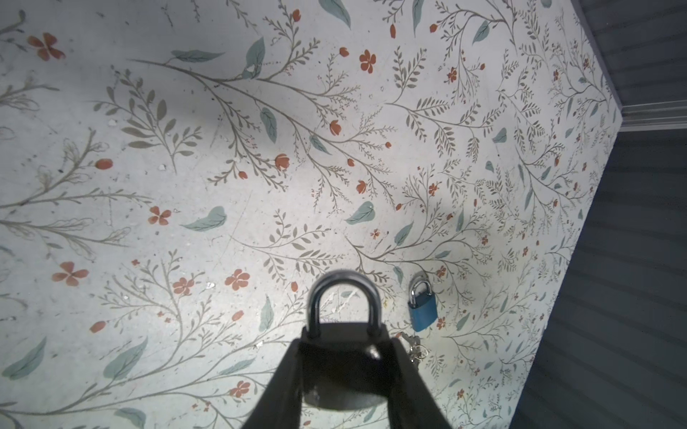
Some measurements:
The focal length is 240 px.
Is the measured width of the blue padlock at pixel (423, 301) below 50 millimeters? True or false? true
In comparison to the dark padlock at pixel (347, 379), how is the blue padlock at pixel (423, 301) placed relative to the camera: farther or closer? farther
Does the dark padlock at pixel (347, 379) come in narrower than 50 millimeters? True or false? true
